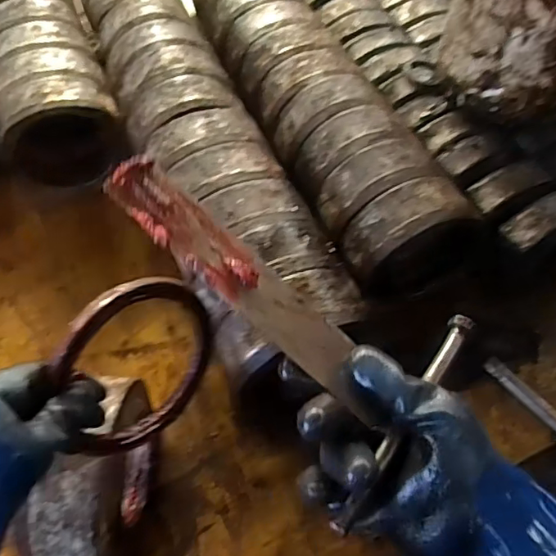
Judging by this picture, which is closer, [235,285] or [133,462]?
[235,285]

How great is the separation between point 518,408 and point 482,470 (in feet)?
2.08

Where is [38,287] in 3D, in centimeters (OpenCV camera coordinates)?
(-43.2, 1.6, 100.1)

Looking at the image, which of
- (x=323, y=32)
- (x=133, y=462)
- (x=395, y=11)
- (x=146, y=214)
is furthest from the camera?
(x=395, y=11)

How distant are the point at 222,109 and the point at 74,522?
65.6 cm

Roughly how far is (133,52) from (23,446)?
82.1 cm

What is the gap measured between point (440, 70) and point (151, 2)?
584mm

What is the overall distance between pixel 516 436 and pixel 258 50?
814mm

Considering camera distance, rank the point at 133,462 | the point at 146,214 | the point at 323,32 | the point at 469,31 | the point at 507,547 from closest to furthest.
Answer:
the point at 507,547 → the point at 146,214 → the point at 133,462 → the point at 469,31 → the point at 323,32

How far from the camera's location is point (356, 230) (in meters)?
0.84

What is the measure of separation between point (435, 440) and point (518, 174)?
2.465 feet

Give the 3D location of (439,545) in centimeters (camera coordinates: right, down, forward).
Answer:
(8.8, 14.4, 29.9)

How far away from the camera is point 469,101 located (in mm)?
951

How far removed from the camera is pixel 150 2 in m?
1.06

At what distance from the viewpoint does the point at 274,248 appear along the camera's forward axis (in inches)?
29.90

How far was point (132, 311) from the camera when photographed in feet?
3.27

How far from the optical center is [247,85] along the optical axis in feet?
3.45

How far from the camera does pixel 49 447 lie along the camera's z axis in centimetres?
37.8

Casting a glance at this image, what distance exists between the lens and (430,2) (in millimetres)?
1150

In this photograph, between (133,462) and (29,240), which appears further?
(29,240)

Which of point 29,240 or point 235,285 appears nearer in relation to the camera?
point 235,285

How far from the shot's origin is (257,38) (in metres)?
1.03

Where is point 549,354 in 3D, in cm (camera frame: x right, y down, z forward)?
(45.8, 12.7, 90.8)
